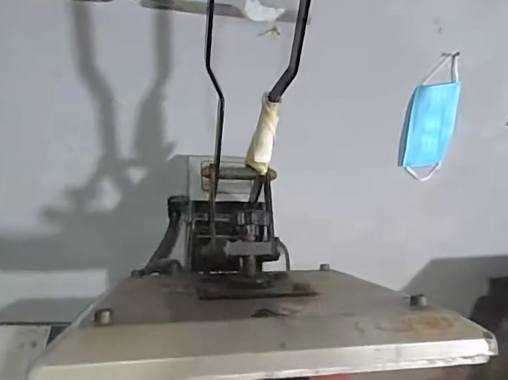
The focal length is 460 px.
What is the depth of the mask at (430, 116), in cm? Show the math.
Edge pixels: (444, 52), (421, 182)
True size ≈ 25.8 cm
Size in pixels = sqrt((444 - 421)^2 + (182 - 52)^2) = 132 px
Depth = focal length * true size / size in pixels = 460 * 25.8 / 132 = 89.9 cm
